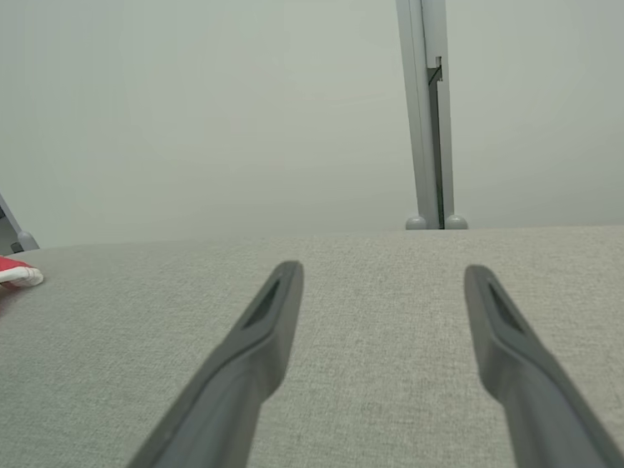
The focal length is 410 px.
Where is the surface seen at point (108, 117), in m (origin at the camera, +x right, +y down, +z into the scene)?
(-0.375, -0.219, 0.849)

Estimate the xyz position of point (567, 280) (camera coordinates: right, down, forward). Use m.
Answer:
(0.193, 0.034, 0.279)

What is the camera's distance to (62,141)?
92.4cm

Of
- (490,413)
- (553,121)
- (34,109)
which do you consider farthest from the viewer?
(34,109)

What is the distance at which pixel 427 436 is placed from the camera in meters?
0.195

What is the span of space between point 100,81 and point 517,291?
0.818m

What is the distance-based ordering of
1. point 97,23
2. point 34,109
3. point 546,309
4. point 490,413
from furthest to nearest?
point 34,109, point 97,23, point 546,309, point 490,413

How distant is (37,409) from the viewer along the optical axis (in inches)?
11.43

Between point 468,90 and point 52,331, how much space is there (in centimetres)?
57.7

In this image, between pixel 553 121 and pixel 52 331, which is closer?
pixel 52 331

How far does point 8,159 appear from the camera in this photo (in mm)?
1005

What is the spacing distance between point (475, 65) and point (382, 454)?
21.76 inches

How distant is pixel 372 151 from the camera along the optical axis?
0.685 meters

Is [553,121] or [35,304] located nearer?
[35,304]

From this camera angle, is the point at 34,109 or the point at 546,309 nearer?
the point at 546,309

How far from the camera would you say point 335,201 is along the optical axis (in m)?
0.754

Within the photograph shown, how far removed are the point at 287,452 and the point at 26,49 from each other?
0.929 meters

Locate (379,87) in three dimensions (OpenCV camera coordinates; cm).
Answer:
(10.5, -22.8, 63.2)

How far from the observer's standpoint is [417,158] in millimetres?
663

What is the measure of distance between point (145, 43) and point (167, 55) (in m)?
0.041

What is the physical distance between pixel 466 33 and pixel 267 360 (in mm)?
606

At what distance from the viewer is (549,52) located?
521mm

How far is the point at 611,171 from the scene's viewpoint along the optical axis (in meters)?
0.552
